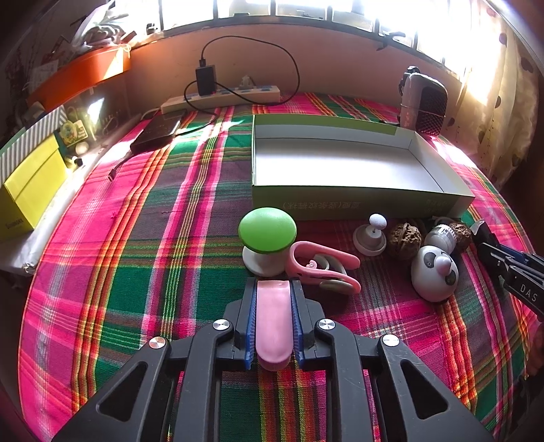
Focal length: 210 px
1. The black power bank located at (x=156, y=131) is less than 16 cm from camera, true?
Nope.
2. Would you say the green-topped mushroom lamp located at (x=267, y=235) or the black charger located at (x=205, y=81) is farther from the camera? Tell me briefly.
The black charger.
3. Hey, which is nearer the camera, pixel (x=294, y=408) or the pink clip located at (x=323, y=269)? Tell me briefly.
Going with pixel (x=294, y=408).
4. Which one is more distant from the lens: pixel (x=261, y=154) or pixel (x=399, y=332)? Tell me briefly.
Pixel (x=261, y=154), I'd say.
